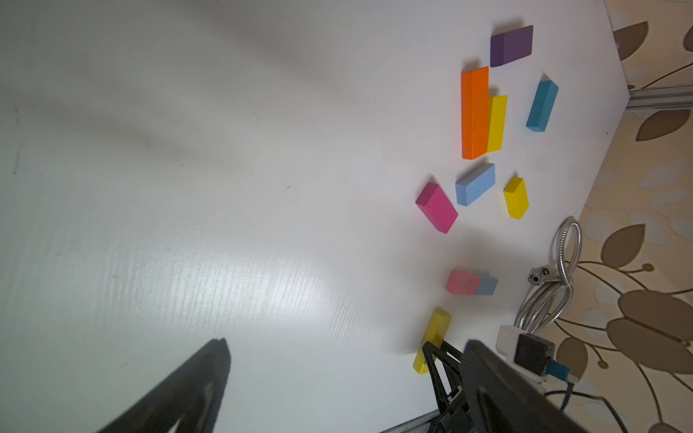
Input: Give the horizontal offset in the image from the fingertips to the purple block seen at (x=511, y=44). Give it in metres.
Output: Right: 0.185 m
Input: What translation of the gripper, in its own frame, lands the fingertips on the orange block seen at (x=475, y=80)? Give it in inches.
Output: Right: 5.4 in, then up: 3.6 in, then forward: 8.9 in
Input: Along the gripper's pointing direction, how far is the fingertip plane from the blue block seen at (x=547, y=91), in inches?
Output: 12.1 in
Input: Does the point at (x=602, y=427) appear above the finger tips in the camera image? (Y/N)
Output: N
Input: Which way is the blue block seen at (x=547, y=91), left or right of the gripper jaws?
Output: Right
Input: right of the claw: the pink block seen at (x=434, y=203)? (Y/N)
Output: Y
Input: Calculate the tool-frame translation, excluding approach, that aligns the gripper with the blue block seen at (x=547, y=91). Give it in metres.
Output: Right: 0.279 m, then up: 0.082 m
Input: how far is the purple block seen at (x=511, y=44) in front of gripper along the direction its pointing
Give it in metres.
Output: 0.260 m
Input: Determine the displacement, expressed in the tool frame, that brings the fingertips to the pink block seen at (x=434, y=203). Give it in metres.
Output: Right: 0.099 m, then down: 0.024 m, then forward: 0.186 m
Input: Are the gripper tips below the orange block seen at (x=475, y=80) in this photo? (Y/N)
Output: Y
